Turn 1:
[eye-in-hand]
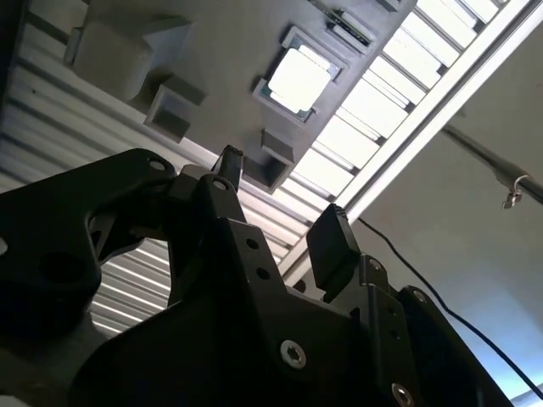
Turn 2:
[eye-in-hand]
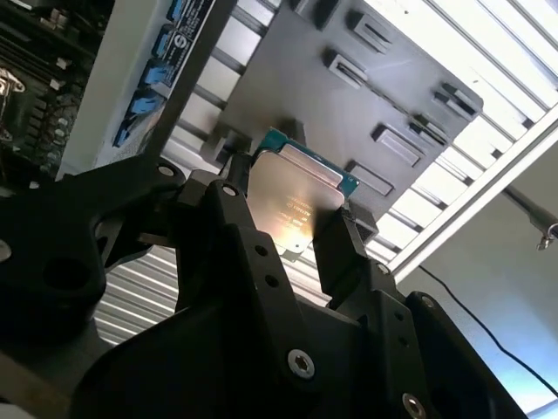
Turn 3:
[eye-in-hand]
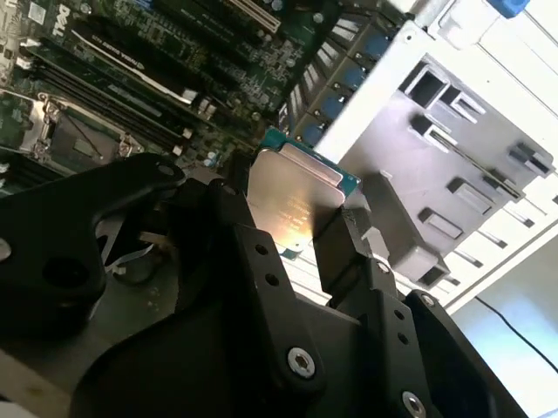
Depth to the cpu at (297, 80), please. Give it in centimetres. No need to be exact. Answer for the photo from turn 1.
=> 28 cm.
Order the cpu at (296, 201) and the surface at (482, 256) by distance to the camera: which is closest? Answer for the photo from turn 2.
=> The cpu at (296, 201).
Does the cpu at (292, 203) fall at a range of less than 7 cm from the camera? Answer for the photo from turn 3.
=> No.
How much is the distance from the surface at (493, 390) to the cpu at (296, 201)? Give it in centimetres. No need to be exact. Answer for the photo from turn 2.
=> 9 cm.
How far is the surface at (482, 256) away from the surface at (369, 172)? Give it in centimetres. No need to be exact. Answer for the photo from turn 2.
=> 143 cm.
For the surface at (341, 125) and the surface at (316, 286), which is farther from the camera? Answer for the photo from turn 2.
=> The surface at (316, 286).
